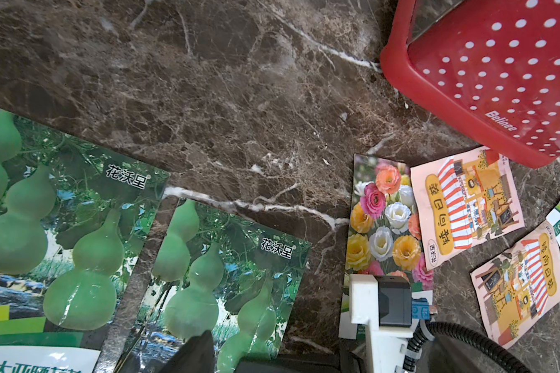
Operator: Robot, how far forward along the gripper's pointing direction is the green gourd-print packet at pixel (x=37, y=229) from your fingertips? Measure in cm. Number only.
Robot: 9.9
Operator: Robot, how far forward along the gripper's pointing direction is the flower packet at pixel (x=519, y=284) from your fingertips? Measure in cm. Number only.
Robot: 21.9
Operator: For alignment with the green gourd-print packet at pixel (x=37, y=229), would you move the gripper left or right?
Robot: left
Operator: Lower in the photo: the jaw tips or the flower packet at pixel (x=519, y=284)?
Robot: the jaw tips
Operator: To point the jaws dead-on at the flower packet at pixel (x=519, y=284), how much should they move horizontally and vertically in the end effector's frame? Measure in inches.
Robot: right by 10.6 / down by 7.2
